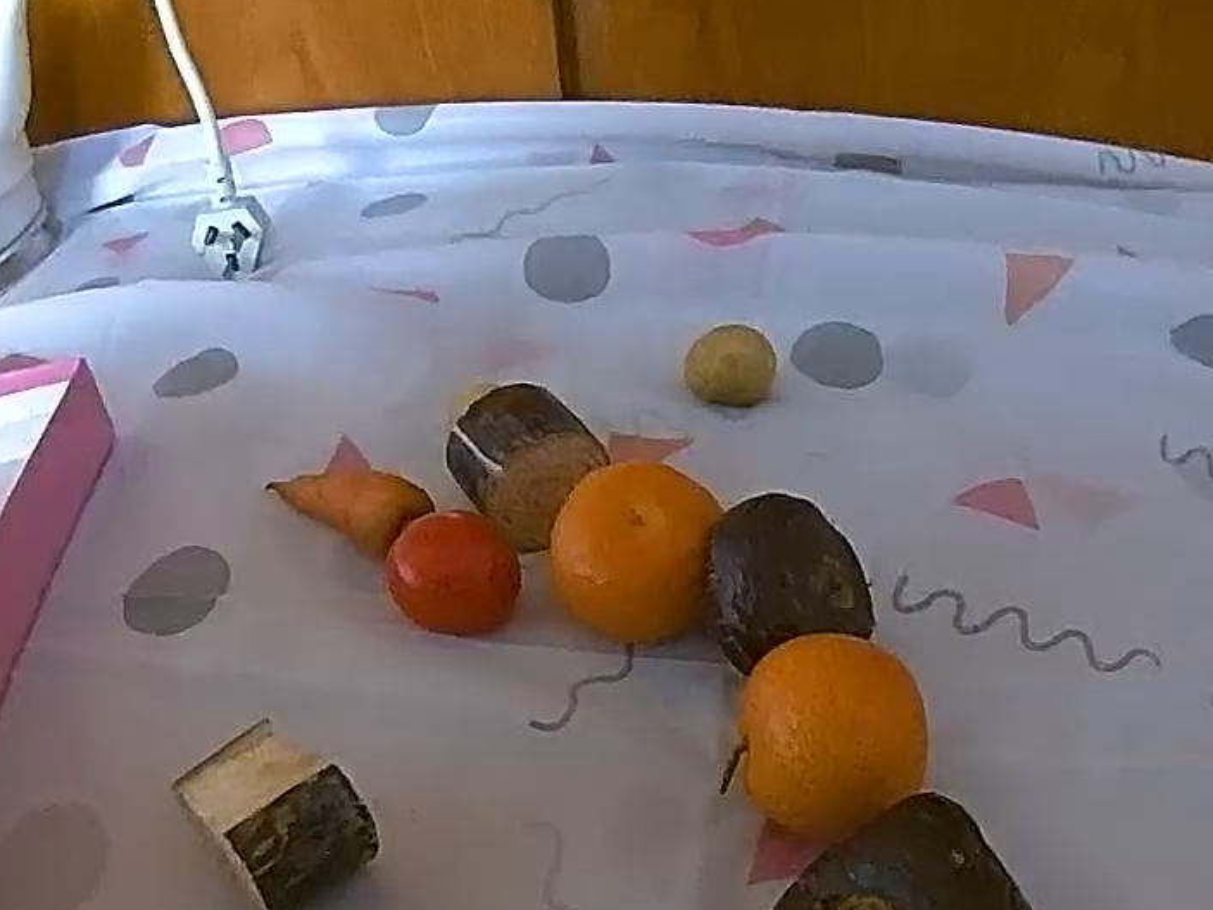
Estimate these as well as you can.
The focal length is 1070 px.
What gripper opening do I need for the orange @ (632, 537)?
approximately 34 mm
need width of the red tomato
approximately 31 mm
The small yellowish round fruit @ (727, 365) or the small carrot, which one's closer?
the small carrot
